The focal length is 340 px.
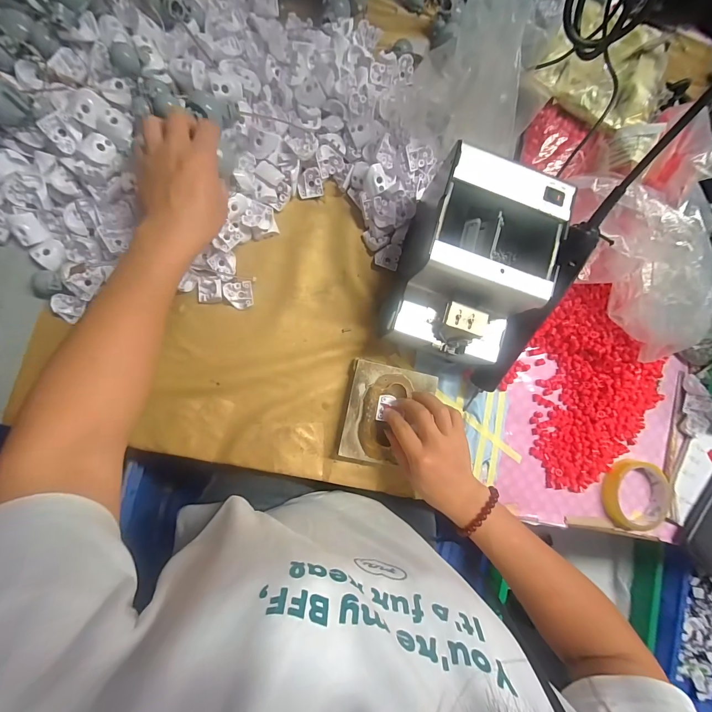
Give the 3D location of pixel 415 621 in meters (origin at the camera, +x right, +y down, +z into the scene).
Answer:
(0.039, 0.172, 0.222)

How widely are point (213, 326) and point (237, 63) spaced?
31.6 centimetres

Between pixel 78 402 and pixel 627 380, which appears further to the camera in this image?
pixel 627 380

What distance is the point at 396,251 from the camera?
441 mm

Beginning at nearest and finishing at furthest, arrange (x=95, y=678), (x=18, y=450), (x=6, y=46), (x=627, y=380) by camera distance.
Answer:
(x=95, y=678)
(x=18, y=450)
(x=6, y=46)
(x=627, y=380)

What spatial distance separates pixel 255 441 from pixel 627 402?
501 mm

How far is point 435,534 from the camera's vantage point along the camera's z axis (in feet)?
1.723

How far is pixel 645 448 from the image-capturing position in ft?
1.651

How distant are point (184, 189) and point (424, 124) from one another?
12.16 inches

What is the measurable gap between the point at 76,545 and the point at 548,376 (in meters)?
0.514

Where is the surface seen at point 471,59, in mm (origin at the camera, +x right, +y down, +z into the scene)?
(131, -335, 387)

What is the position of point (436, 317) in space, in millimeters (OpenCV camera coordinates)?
(88, -42, 372)

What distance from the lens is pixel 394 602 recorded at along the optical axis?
0.754 ft

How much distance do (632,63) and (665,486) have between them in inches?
22.96

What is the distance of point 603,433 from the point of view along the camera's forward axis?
0.465 meters

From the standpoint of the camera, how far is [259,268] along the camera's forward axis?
42.3 cm

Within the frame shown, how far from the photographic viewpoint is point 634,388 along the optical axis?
47.7 cm

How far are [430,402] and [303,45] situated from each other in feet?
1.476

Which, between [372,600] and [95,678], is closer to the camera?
[95,678]

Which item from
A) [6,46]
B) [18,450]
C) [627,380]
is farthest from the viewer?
[627,380]

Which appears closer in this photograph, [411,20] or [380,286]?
[380,286]

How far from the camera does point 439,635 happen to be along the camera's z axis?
216 millimetres

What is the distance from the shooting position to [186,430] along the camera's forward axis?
39.4 cm
